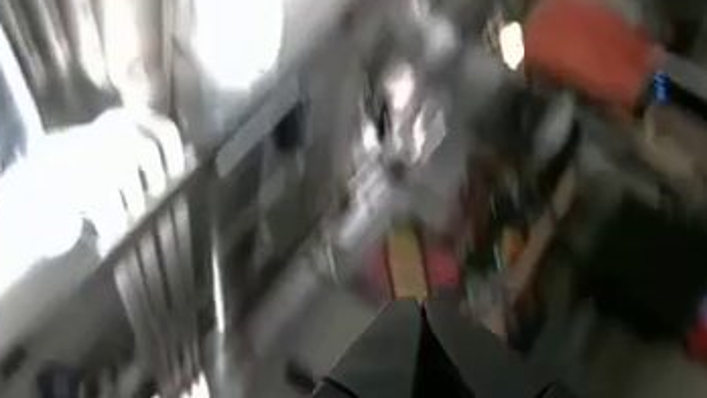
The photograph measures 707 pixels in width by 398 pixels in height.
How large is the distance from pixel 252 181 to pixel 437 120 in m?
1.489

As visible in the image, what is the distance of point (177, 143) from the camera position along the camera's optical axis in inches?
148.51

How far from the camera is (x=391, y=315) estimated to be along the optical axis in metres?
0.096

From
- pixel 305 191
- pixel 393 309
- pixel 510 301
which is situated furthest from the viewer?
pixel 305 191

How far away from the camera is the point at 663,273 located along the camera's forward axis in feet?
10.955

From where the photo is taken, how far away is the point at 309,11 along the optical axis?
3895mm

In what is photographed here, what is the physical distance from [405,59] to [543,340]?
2.344m

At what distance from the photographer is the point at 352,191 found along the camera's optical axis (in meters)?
5.059

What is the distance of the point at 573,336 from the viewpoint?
11.560ft

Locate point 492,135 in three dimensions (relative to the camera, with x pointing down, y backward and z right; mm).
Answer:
(-462, -4772, 1009)

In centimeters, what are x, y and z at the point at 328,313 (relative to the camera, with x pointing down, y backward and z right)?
(87.7, -501.4, -19.3)

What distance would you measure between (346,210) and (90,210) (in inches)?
80.82

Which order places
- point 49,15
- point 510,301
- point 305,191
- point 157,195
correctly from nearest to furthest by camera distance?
point 49,15, point 510,301, point 157,195, point 305,191

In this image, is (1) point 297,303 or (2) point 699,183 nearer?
(2) point 699,183

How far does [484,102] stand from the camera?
4943 millimetres

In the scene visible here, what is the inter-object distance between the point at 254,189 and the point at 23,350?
1704 mm

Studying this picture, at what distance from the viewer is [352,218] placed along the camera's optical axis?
5.048 m

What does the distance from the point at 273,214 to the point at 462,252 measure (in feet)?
4.537

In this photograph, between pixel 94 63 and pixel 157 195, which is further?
pixel 157 195

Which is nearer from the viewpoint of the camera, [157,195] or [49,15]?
[49,15]

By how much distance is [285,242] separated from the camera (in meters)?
5.022

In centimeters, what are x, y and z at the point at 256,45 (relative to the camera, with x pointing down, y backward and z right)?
(-84.8, -368.2, -53.4)

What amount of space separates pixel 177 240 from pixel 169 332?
735 mm
